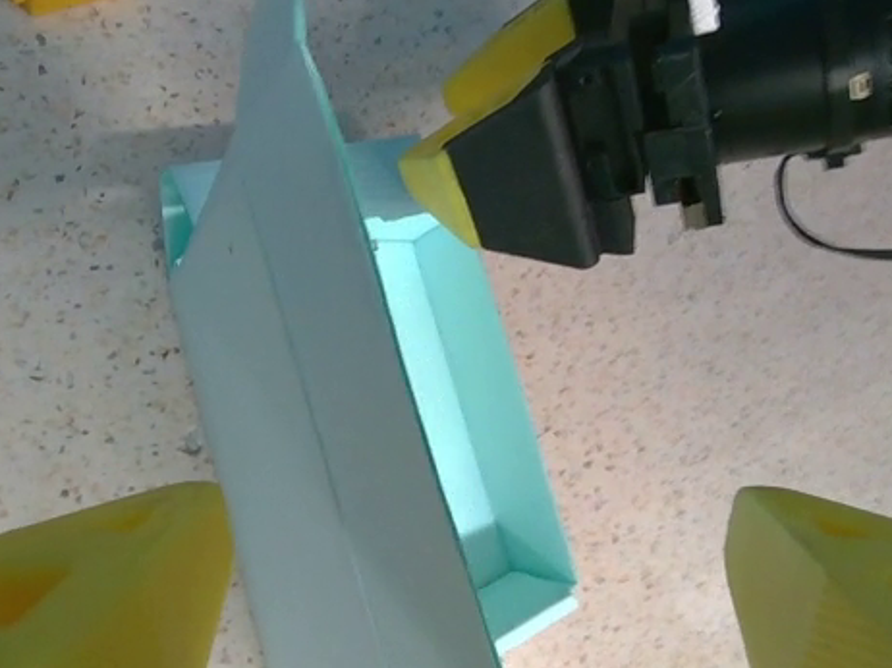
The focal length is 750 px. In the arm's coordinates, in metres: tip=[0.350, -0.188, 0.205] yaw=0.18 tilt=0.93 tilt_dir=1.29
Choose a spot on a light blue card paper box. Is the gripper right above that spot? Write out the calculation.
Light blue card paper box: at (315, 365)
Spot straight below the gripper: (404, 518)
Gap right in the image: about -0.008 m
Gap up in the image: about 0.025 m
Image right, in the arm's axes = (cos(yaw), sin(yaw)) = (cos(0.18), sin(0.18)) = (0.984, 0.179)
Image up, in the arm's axes = (-sin(yaw), cos(yaw)) = (-0.179, 0.984)
Move = gap right * image right + gap up * image up = -0.008 * (0.984, 0.179) + 0.025 * (-0.179, 0.984) = (-0.012, 0.023) m
Target = tip + move = (0.350, -0.188) + (-0.012, 0.023) = (0.338, -0.165) m
Length of the move = sqrt((-0.012)^2 + 0.023^2) = 0.026 m
Lined up (within 0.02 m)? 0.026 >= 0.02, so no
